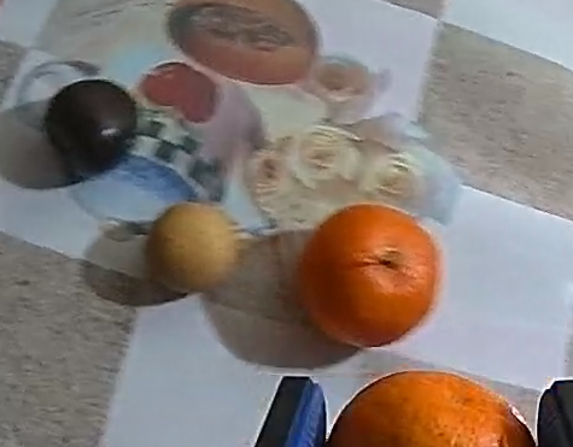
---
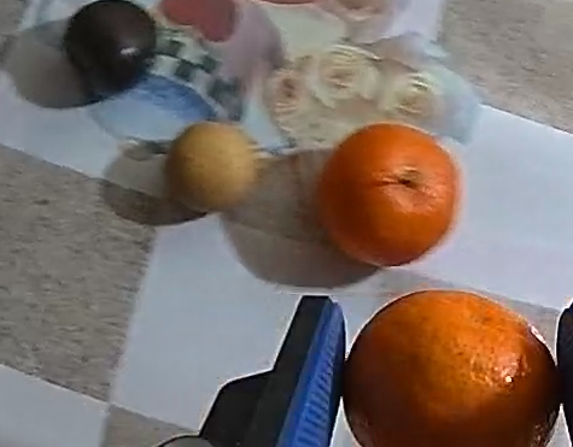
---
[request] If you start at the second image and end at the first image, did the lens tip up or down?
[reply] up
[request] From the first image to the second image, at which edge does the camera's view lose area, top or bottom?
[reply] top
